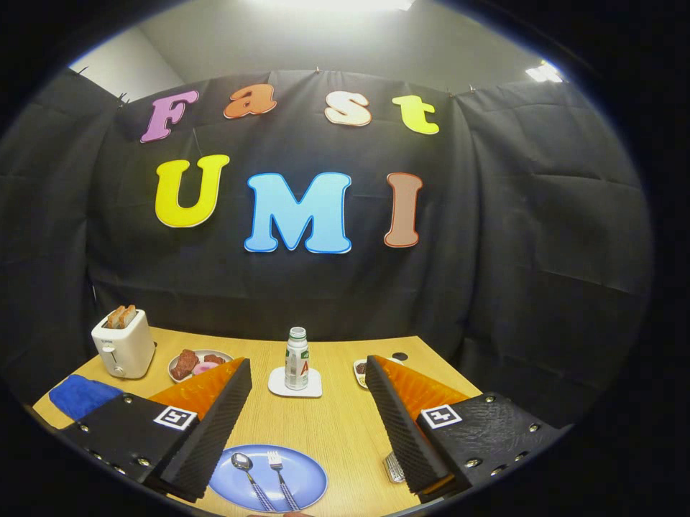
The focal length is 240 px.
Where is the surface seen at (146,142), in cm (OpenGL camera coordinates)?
(-75.5, 55.8, -57.0)

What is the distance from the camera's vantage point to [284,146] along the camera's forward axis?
2.256 feet

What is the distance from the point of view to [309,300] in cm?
75.5

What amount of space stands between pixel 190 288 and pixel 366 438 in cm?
72.8

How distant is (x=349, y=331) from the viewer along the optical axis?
799mm

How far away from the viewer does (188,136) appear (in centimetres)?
61.2

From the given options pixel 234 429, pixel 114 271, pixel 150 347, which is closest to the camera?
pixel 234 429

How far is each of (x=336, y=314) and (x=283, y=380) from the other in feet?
1.074

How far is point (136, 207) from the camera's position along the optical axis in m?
0.592

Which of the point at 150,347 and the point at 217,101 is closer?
the point at 150,347

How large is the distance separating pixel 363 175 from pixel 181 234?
0.652 meters

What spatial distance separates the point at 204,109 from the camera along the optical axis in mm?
609

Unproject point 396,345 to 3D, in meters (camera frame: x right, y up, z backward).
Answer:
(0.196, -0.358, -0.790)

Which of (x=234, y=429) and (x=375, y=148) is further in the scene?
(x=375, y=148)

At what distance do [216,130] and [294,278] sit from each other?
67.9 centimetres

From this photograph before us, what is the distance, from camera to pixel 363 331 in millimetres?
810

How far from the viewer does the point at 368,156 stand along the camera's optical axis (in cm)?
74.5
